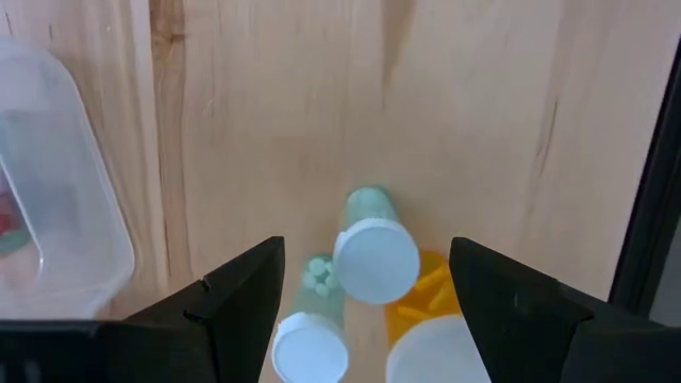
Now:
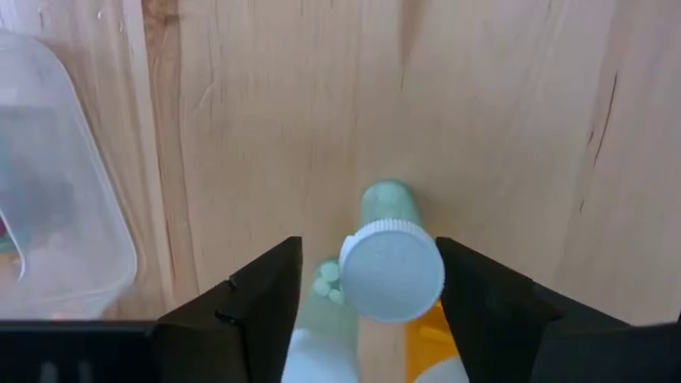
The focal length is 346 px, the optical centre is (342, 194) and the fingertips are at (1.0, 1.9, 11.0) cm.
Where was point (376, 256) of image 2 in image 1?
[365, 248]
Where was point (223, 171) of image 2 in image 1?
[221, 176]
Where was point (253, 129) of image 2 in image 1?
[250, 138]
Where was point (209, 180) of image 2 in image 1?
[206, 183]
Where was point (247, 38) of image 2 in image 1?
[248, 56]
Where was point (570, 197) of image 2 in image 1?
[523, 199]
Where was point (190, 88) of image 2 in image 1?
[193, 101]
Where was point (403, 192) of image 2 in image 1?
[383, 196]
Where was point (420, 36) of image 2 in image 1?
[401, 59]
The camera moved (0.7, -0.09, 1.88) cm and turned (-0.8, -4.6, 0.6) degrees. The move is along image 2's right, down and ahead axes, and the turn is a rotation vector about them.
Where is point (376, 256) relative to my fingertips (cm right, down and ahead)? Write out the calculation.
Same point in image 1: (365, 248)
Lens distortion: small
With the camera's turn undone = (365, 248) rotated by (0.8, 4.6, -0.6) degrees = (394, 243)
Parallax in x = 394 − 376 = 18 px
Pixels from centre = 394 − 342 = 52 px
Depth = (focal length × move right − pixels from centre × move ahead) / parallax = (346 × 0.7 − 52 × 1.88) / 18 = (242.2 − 97.76) / 18 = 144.44 / 18 = 8.0 cm
Right of the camera = (x − centre x) × depth / focal length = (376 − 342) × 8.0 / 346 = 0.8 cm
Down from the camera = (y − centre y) × depth / focal length = (256 − 194) × 8.0 / 346 = 1.4 cm
From the fingertips = (right, down, depth) − fingertips = (0.8, 1.4, 8.0) − (1.0, 1.9, 11.0) = (-0.2, -0.5, -3.0) cm
Between the fingers? maybe
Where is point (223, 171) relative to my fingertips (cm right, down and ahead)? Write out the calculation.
Same point in image 1: (221, 176)
Lens distortion: small
With the camera's turn undone = (221, 176) rotated by (0.8, 4.6, -0.6) degrees = (251, 173)
Parallax in x = 251 − 223 = 28 px
Pixels from centre = 251 − 342 = -91 px
Depth = (focal length × move right − pixels from centre × move ahead) / parallax = (346 × 0.7 − (-91) × 1.88) / 28 = (242.2 − (-171.08)) / 28 = 413.28 / 28 = 14.8 cm
Right of the camera = (x − centre x) × depth / focal length = (223 − 342) × 14.8 / 346 = -5.1 cm
Down from the camera = (y − centre y) × depth / focal length = (171 − 194) × 14.8 / 346 = -1.0 cm
From the fingertips = (right, down, depth) − fingertips = (-5.1, -1.0, 14.8) − (1.0, 1.9, 11.0) = (-6.1, -2.9, 3.8) cm
Between the fingers? no
